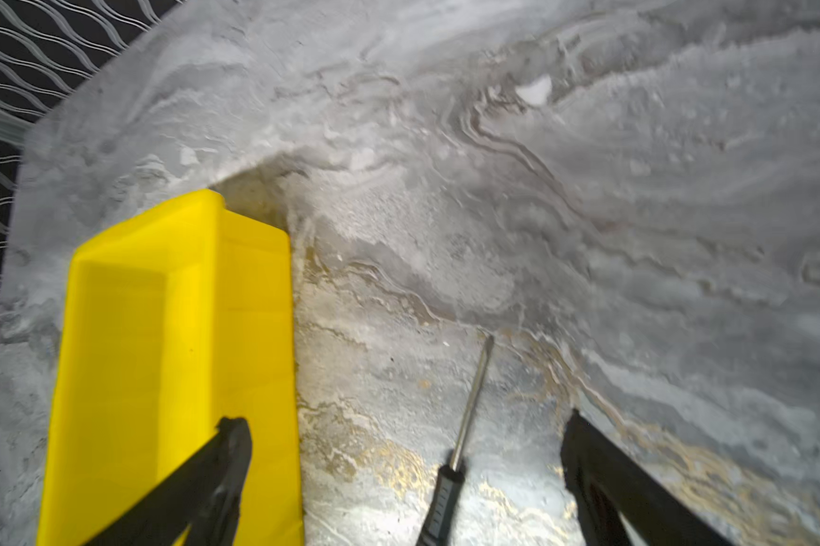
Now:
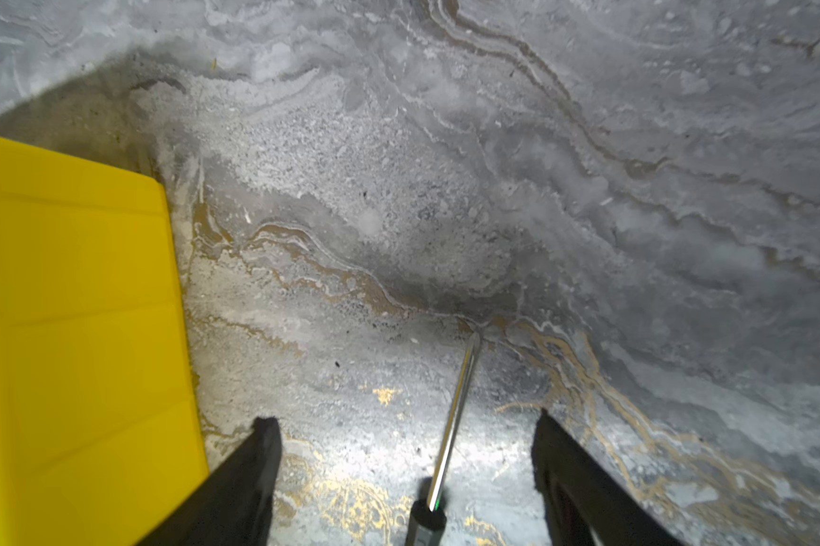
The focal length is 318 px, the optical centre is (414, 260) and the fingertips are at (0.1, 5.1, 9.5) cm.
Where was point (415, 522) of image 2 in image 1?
[440, 476]
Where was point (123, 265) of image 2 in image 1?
[266, 284]
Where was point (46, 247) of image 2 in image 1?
[235, 268]
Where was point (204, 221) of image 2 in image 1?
[312, 259]
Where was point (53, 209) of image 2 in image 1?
[238, 247]
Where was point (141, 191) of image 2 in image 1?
[277, 238]
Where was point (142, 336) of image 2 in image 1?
[271, 330]
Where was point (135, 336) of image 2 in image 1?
[267, 329]
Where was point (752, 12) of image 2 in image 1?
[677, 122]
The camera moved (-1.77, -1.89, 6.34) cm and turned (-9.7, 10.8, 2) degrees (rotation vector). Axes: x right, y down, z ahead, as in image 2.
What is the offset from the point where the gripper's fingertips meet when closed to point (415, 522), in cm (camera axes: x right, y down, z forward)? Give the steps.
Same point in image 1: (440, 476)
Lens distortion: small
Without the rotation = (440, 476) rotated by (9.7, -10.8, -2) degrees = (386, 405)
Disparity in y = 405 - 522 = -117 px
Pixels from centre = 405 - 260 = 145 px
Depth = (focal length * move down - pixels from centre * move ahead) / disparity = (318 * (-1.89) - 145 * 6.34) / (-117) = (-601.02 - 919.3) / (-117) = -1520.32 / (-117) = 13.0 cm
Right of the camera ≈ 0.0 cm
Down from the camera ≈ 10.0 cm
Offset = (right, down, depth) - fingertips = (0.0, 10.0, 13.0) - (0.1, 5.1, 9.5) = (-0.1, 4.9, 3.5) cm
Between the fingers? no
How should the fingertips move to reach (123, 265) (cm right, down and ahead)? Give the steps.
Same point in image 1: (266, 284)
Lens distortion: small
Without the rotation = (266, 284) rotated by (9.7, -10.8, -2) degrees = (185, 236)
Disparity in x = 185 - 123 = 62 px
Pixels from centre = 185 - 414 = -229 px
Depth = (focal length * move right - pixels from centre * move ahead) / disparity = (318 * (-1.77) - (-229) * 6.34) / 62 = (-562.86 - (-1451.86)) / 62 = 889 / 62 = 14.3 cm
Right of the camera = (x - centre x) * depth / focal length = (123 - 414) * 14.3 / 318 = -13.1 cm
Down from the camera = (y - centre y) * depth / focal length = (265 - 260) * 14.3 / 318 = 0.2 cm
Offset = (right, down, depth) - fingertips = (-13.1, 0.2, 14.3) - (0.1, 5.1, 9.5) = (-13.2, -4.9, 4.8) cm
Between the fingers? no
